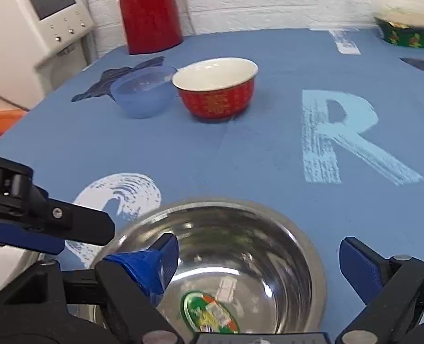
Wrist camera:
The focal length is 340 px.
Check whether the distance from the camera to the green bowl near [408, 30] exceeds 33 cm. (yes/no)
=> Yes.
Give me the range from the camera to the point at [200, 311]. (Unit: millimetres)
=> 221 mm.
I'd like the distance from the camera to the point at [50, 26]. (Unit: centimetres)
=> 69.9 cm.
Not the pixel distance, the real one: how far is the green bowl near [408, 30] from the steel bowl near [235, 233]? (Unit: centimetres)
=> 57.6 cm.
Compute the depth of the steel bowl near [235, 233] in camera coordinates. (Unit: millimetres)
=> 236 mm.
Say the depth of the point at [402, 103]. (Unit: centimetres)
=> 39.5 cm.
